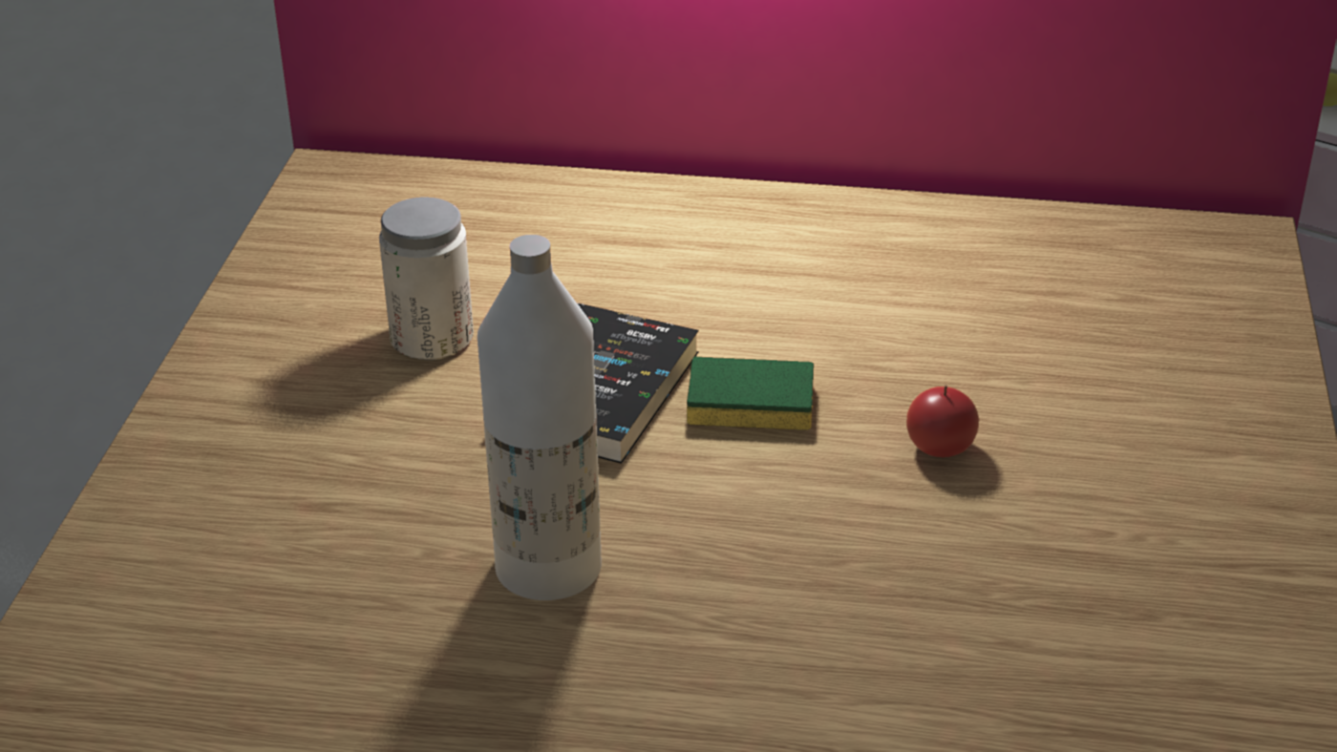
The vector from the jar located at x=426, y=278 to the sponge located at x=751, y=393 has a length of 0.32 m.
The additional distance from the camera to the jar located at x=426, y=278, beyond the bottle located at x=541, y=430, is 0.32 m.
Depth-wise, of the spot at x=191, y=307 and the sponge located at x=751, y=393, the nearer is the sponge located at x=751, y=393.
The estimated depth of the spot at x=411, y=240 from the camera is 1.79 m.
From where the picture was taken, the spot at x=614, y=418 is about 1.75 m away.
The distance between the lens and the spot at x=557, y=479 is 1.53 m.
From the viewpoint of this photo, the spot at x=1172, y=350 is 1.88 m away.
